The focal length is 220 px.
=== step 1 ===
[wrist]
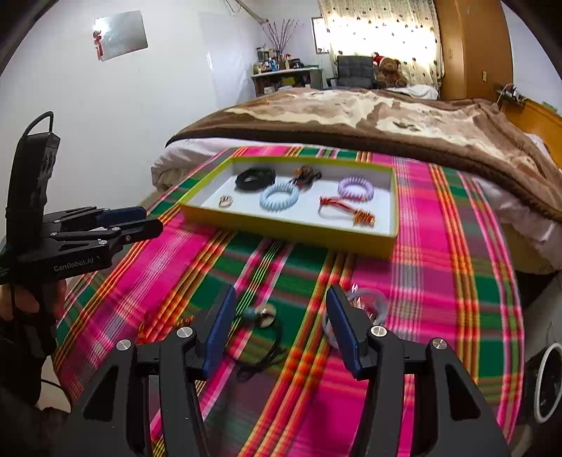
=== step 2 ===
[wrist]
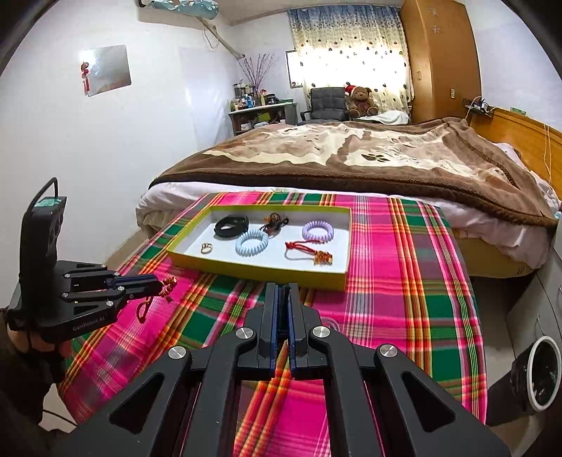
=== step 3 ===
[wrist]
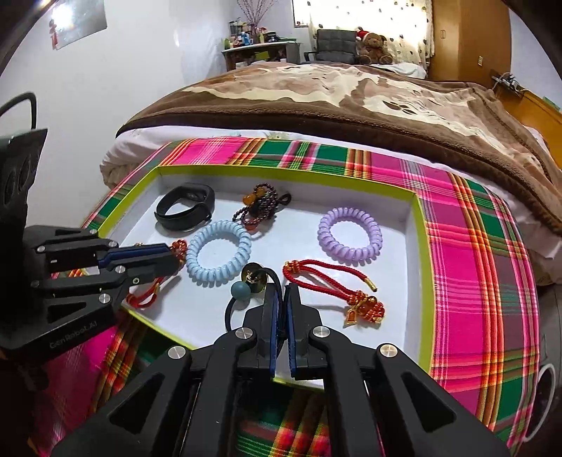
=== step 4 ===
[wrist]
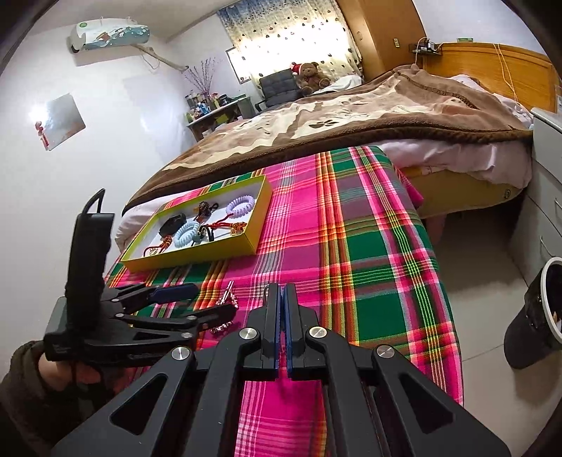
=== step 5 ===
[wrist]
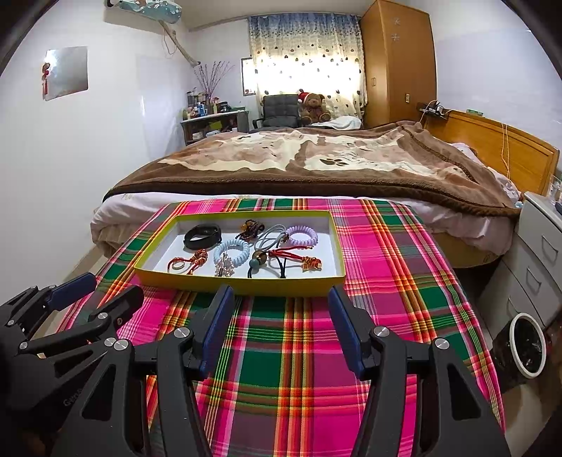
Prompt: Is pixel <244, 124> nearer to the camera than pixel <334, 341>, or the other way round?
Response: Pixel <334, 341>

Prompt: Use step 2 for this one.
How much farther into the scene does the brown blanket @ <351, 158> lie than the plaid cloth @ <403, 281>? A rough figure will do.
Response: 61 centimetres

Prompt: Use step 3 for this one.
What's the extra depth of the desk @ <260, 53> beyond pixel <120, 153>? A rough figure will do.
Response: 124 centimetres

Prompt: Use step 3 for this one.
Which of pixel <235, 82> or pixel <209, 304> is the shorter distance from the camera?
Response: Pixel <209, 304>

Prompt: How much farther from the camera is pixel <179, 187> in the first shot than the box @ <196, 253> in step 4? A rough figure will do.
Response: 12 centimetres

